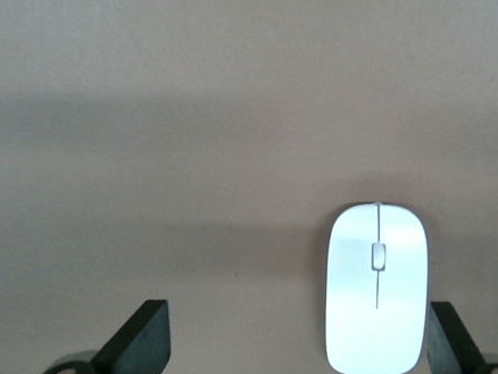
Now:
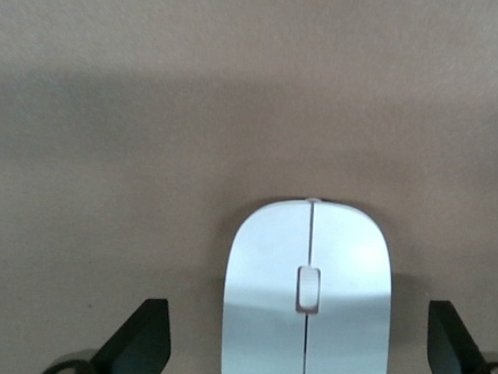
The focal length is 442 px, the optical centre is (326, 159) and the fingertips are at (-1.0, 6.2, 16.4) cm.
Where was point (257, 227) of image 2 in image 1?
[345, 222]
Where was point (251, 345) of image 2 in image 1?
[345, 287]
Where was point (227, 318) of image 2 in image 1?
[330, 273]
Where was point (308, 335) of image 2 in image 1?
[379, 283]
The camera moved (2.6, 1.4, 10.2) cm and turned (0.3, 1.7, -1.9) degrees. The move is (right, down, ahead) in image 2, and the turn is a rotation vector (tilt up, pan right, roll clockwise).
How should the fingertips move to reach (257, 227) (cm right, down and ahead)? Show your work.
In image 1: (345, 222)
Lens distortion: small
With the camera's turn undone = (345, 222) rotated by (-0.3, -1.7, 1.9) degrees = (330, 225)
Parallax in x = 330 − 257 = 73 px
Pixels from centre = 330 − 326 = 4 px
Depth = (focal length × move right − pixels from centre × move ahead) ÷ parallax = (442 × 2.6 − 4 × 10.2) ÷ 73 = (1149.2 − 40.8) ÷ 73 = 1108.4 ÷ 73 = 15.2 cm
Right of the camera = (x − centre x) × depth ÷ focal length = (257 − 326) × 15.2 ÷ 442 = -2.4 cm
Down from the camera = (y − centre y) × depth ÷ focal length = (227 − 159) × 15.2 ÷ 442 = 2.3 cm
From the fingertips = (right, down, depth) − fingertips = (-2.4, 2.3, 15.2) − (-1.0, 6.2, 16.4) = (-1.4, -3.9, -1.2) cm
Between the fingers? no
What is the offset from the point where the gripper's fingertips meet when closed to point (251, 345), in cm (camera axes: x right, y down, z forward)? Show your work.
In image 1: (345, 287)
Lens distortion: small
With the camera's turn undone = (345, 287) rotated by (-0.3, -1.7, 1.9) degrees = (328, 290)
Parallax in x = 328 − 251 = 77 px
Pixels from centre = 328 − 326 = 2 px
Depth = (focal length × move right − pixels from centre × move ahead) ÷ parallax = (442 × 2.6 − 2 × 10.2) ÷ 77 = (1149.2 − 20.4) ÷ 77 = 1128.8 ÷ 77 = 14.7 cm
Right of the camera = (x − centre x) × depth ÷ focal length = (251 − 326) × 14.7 ÷ 442 = -2.5 cm
Down from the camera = (y − centre y) × depth ÷ focal length = (345 − 159) × 14.7 ÷ 442 = 6.2 cm
From the fingertips = (right, down, depth) − fingertips = (-2.5, 6.2, 14.7) − (-1.0, 6.2, 16.4) = (-1.5, 0.0, -1.7) cm
Between the fingers? yes
